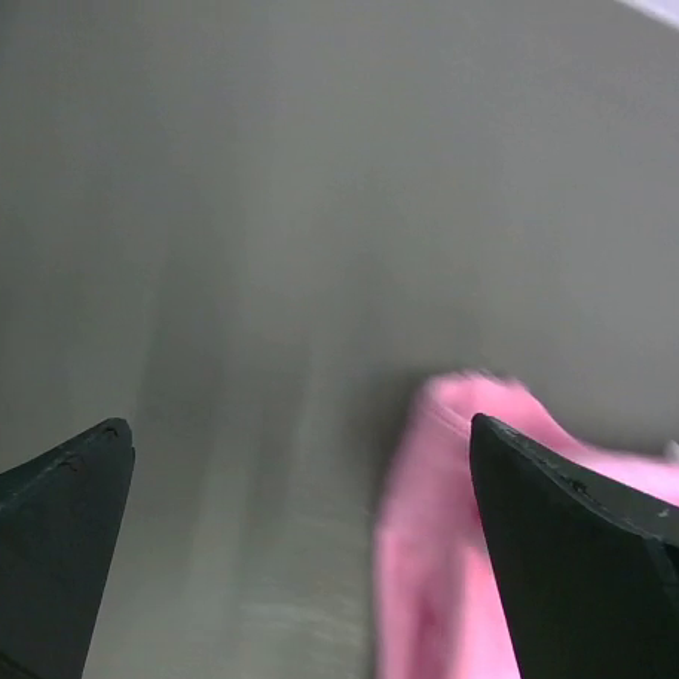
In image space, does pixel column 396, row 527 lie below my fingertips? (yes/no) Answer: yes
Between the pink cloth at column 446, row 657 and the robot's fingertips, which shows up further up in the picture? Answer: the robot's fingertips
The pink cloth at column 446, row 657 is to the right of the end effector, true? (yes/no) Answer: yes
